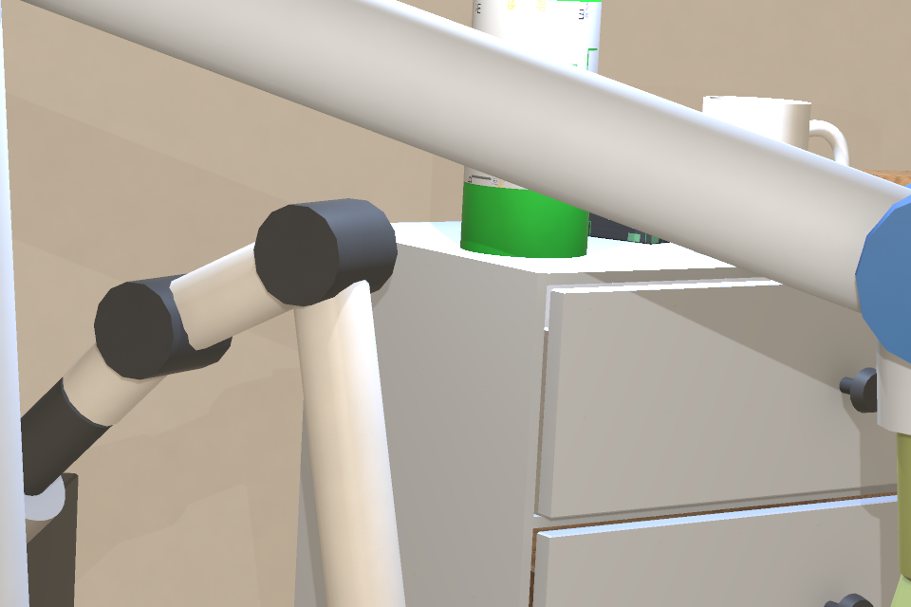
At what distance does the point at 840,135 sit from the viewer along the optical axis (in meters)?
1.678

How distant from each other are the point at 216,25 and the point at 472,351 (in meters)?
0.372

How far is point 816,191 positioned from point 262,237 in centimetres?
39.0

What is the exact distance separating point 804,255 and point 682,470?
1.239ft

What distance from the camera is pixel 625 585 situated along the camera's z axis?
1.568 meters

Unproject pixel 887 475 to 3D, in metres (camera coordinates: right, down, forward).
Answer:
(0.267, 0.106, 1.677)

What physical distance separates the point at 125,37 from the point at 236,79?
0.057 meters

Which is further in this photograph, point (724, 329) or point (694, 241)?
point (724, 329)

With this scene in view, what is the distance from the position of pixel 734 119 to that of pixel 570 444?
0.237 metres

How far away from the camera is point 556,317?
1518 millimetres

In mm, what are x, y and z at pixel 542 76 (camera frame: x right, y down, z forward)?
(40, -104, 1240)

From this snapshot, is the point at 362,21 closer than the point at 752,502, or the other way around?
the point at 362,21

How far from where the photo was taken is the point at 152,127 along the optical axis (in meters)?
4.468

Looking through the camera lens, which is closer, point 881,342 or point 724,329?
point 881,342

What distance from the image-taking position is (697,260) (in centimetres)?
162.2

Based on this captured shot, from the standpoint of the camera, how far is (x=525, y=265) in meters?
1.553

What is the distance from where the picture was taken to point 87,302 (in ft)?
14.733

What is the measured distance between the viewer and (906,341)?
1.205 meters

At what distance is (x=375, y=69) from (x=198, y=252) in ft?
10.799

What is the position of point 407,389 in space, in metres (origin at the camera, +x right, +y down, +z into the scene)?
(-0.029, 0.051, 1.624)

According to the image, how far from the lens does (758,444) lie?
1.612 m
